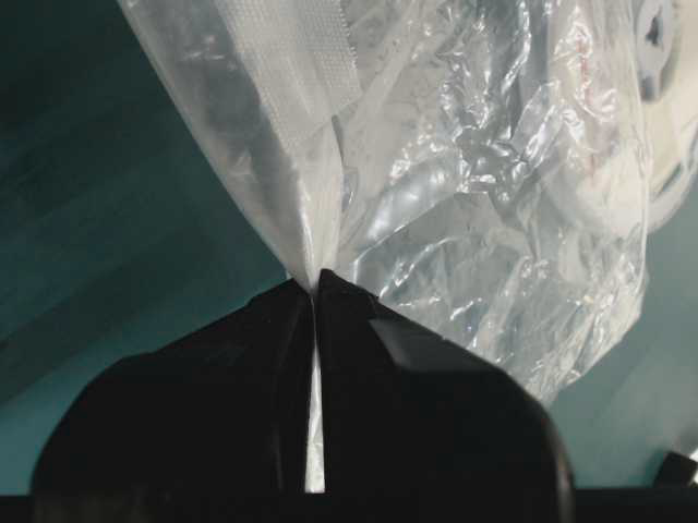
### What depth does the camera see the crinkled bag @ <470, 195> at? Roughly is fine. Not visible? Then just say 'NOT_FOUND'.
21 cm from the camera.

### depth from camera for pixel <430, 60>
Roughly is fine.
It's about 19 cm away.

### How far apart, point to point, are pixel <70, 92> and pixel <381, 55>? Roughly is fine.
About 9 cm, straight-line.

